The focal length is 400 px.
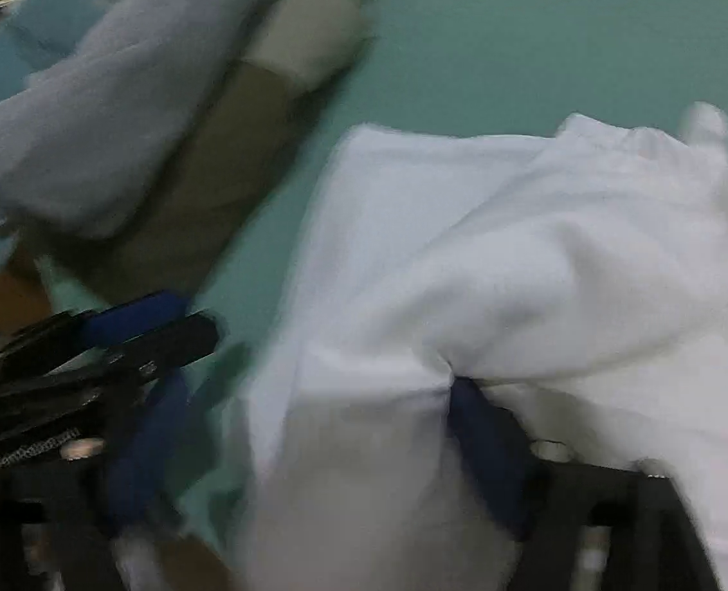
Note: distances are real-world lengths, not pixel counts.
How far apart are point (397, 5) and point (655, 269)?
0.32 metres

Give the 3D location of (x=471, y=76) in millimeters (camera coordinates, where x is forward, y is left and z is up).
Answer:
(223, -74, 140)

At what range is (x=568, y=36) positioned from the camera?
21.2cm

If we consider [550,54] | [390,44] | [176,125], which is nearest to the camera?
[176,125]

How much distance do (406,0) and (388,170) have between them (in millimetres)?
220

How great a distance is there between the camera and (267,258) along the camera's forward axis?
8.52 inches

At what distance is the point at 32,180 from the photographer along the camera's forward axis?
0.453ft

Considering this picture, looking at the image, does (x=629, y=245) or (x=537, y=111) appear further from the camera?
(x=537, y=111)

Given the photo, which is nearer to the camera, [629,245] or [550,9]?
[629,245]

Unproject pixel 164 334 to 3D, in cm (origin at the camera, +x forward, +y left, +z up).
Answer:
(15.1, 8.3, -1.7)

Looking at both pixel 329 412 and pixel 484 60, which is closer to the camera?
pixel 329 412

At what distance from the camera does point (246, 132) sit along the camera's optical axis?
192mm

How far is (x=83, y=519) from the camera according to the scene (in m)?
0.05

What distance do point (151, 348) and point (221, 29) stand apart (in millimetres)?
171

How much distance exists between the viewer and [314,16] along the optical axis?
0.21m

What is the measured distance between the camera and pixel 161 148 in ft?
0.56

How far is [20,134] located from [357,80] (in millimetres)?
224

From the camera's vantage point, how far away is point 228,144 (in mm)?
189

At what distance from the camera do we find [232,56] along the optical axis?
0.618 feet

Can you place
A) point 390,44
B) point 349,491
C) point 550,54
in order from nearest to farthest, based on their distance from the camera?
1. point 349,491
2. point 550,54
3. point 390,44

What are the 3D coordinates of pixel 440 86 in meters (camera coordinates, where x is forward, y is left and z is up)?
(0.228, -0.053, 0.133)

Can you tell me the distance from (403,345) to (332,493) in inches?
2.52

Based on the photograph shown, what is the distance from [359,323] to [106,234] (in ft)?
0.51
